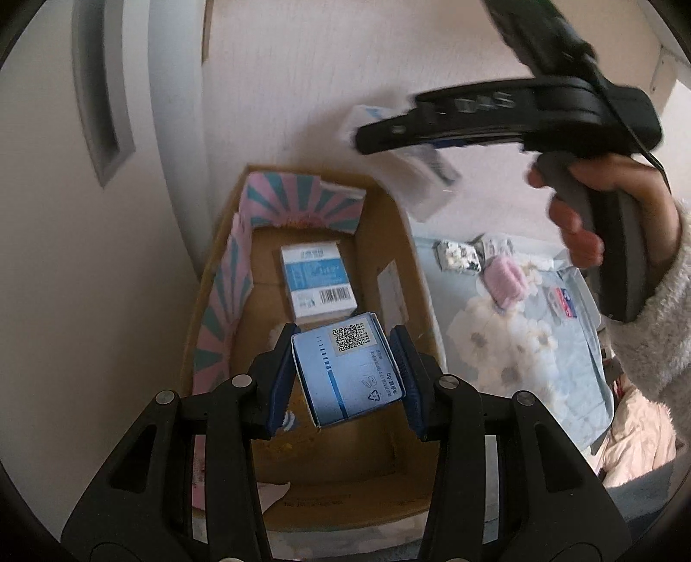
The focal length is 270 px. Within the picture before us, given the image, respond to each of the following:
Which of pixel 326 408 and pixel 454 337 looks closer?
pixel 326 408

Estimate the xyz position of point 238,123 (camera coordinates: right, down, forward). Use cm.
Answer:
(-11.0, -16.5, 22.4)

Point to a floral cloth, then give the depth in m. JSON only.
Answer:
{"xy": [518, 346], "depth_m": 0.324}

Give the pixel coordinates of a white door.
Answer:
(65, 260)

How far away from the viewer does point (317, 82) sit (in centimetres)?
20.2

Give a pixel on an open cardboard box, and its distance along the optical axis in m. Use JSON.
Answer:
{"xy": [415, 277], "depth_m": 0.227}

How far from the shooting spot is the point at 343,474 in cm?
19.9

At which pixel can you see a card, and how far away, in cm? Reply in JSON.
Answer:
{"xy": [562, 303], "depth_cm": 38.6}

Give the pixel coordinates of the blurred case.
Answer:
(415, 182)

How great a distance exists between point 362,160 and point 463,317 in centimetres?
24.4

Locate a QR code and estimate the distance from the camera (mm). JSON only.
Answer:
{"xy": [351, 336], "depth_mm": 101}

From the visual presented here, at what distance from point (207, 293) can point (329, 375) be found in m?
0.134

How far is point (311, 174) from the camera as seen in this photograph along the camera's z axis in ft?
0.918

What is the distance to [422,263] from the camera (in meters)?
0.384

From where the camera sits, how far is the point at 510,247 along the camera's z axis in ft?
1.298

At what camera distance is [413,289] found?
0.227 m

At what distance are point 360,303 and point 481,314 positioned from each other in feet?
0.609

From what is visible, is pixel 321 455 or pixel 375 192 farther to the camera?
pixel 375 192

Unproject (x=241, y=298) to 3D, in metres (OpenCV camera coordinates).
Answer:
(-0.106, 0.016, 0.261)

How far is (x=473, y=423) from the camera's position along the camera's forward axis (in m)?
0.061

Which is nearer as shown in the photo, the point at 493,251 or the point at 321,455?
the point at 321,455

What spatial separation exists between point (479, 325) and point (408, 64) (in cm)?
33.4

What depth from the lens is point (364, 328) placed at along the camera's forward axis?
102 millimetres
